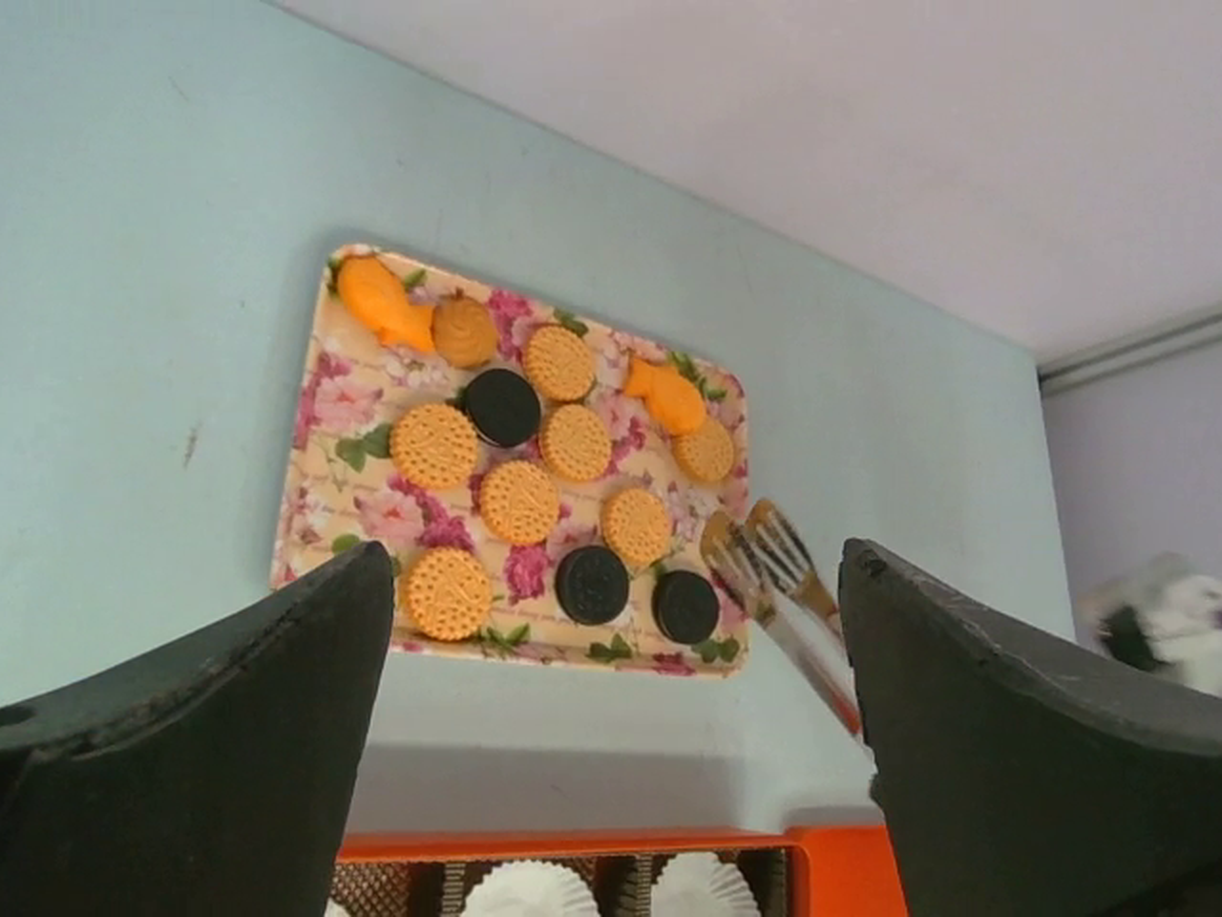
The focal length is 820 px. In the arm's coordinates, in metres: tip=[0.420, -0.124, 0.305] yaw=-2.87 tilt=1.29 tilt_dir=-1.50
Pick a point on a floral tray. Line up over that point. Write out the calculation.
Floral tray: pixel (352, 501)
Going straight down, the gripper lands at: (263, 677)
Offset right in the picture ≈ 0.030 m
Offset up in the picture ≈ 0.088 m
Picture right, in the arm's axes = (cos(yaw), sin(yaw)) = (cos(-2.87), sin(-2.87)) = (-0.963, -0.268)
Picture up, in the arm's axes = (-sin(yaw), cos(yaw)) = (0.268, -0.963)
Move = offset right * picture right + offset up * picture up = 0.030 * (-0.963, -0.268) + 0.088 * (0.268, -0.963) = (-0.005, -0.093) m
New position = tip + move = (0.420, -0.124) + (-0.005, -0.093) = (0.415, -0.217) m
Distance to move = sqrt((-0.005)^2 + (-0.093)^2) = 0.093 m
Lined up to begin with (within 0.02 m)? 0.093 >= 0.02, so no
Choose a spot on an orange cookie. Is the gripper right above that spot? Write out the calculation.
Orange cookie: pixel (430, 440)
Going straight down, the gripper lands at: (263, 677)
Offset right in the picture ≈ 0.064 m
Offset up in the picture ≈ 0.124 m
Picture right, in the arm's axes = (cos(yaw), sin(yaw)) = (cos(-2.87), sin(-2.87)) = (-0.963, -0.268)
Picture up, in the arm's axes = (-sin(yaw), cos(yaw)) = (0.268, -0.963)
Move = offset right * picture right + offset up * picture up = 0.064 * (-0.963, -0.268) + 0.124 * (0.268, -0.963) = (-0.028, -0.137) m
New position = tip + move = (0.420, -0.124) + (-0.028, -0.137) = (0.392, -0.261) m
Distance to move = sqrt((-0.028)^2 + (-0.137)^2) = 0.140 m
Lined up (within 0.02 m)? 0.140 >= 0.02, so no
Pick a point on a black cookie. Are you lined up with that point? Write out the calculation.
Black cookie: pixel (592, 577)
Going straight down, the gripper lands at: (263, 677)
Offset right in the picture ≈ 0.169 m
Offset up in the picture ≈ 0.063 m
Picture right, in the arm's axes = (cos(yaw), sin(yaw)) = (cos(-2.87), sin(-2.87)) = (-0.963, -0.268)
Picture up, in the arm's axes = (-sin(yaw), cos(yaw)) = (0.268, -0.963)
Move = offset right * picture right + offset up * picture up = 0.169 * (-0.963, -0.268) + 0.063 * (0.268, -0.963) = (-0.146, -0.106) m
New position = tip + move = (0.420, -0.124) + (-0.146, -0.106) = (0.274, -0.230) m
Distance to move = sqrt((-0.146)^2 + (-0.106)^2) = 0.180 m
Lined up (within 0.02 m)? 0.180 >= 0.02, so no
